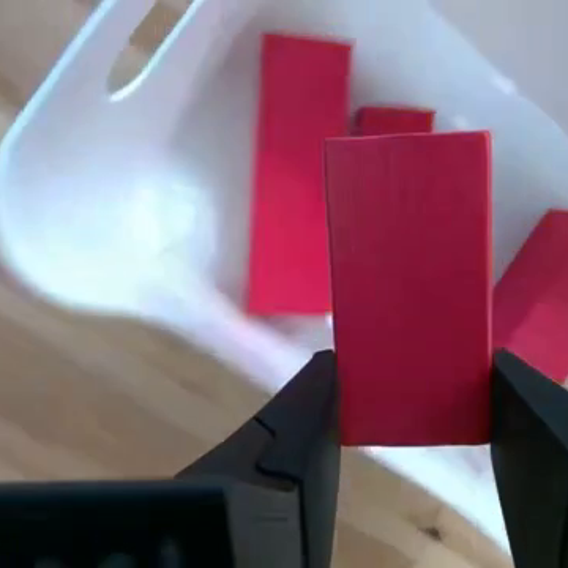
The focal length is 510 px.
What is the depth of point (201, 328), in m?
0.130
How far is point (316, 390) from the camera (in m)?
0.086
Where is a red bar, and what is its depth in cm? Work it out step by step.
Position in the image: (306, 63)
Edges: (289, 313), (307, 39)
Size in pixels = √((307 - 289)² + (313 - 39)²) = 275 px
Real size ≈ 8.9 cm
Depth = focal length · real size / size in pixels = 510 · 8.9 / 275 = 16.5 cm
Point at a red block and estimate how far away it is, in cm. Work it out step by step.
Position in the image: (407, 182)
Edges: (407, 134), (407, 445)
Size in pixels = 445 - 134 = 311 px
Real size ≈ 5.7 cm
Depth = focal length · real size / size in pixels = 510 · 5.7 / 311 = 9.3 cm
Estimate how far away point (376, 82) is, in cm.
18.4
